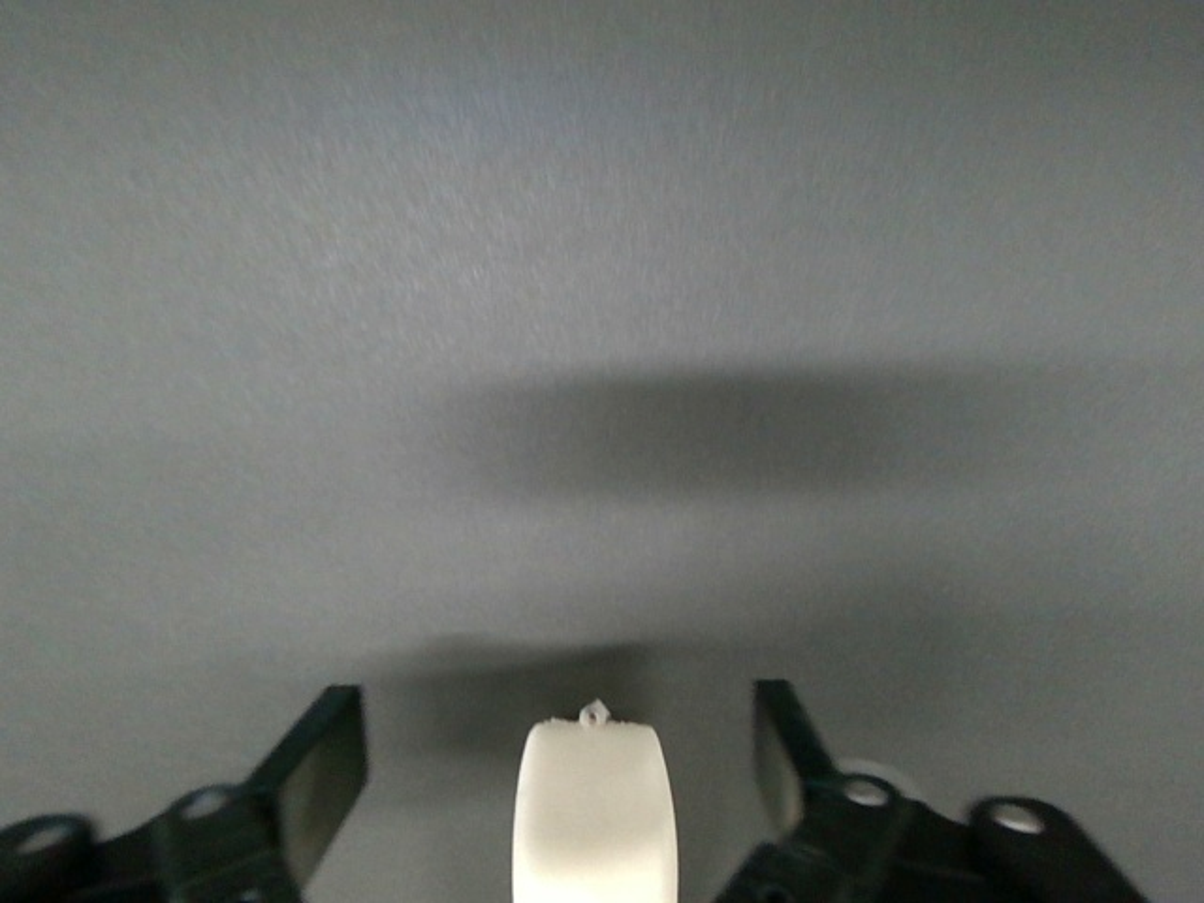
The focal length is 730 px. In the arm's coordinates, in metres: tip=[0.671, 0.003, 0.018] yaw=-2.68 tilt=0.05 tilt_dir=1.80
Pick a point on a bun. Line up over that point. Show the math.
Bun: pixel (593, 813)
Where the gripper would land: (562, 735)
Error right in the image: about 0.008 m
Error up in the image: about -0.003 m
Image right, in the arm's axes = (cos(yaw), sin(yaw)) = (cos(-2.68), sin(-2.68)) = (-0.895, -0.445)
Image up, in the arm's axes = (-sin(yaw), cos(yaw)) = (0.445, -0.895)
Move = error right * image right + error up * image up = 0.008 * (-0.895, -0.445) + (-0.003) * (0.445, -0.895) = (-0.008, -0.001) m
New position = tip + move = (0.671, 0.003) + (-0.008, -0.001) = (0.663, 0.002) m
Distance to move = sqrt((-0.008)^2 + (-0.001)^2) = 0.008 m
Already lined up (within 0.02 m)? 0.008 < 0.02, so yes
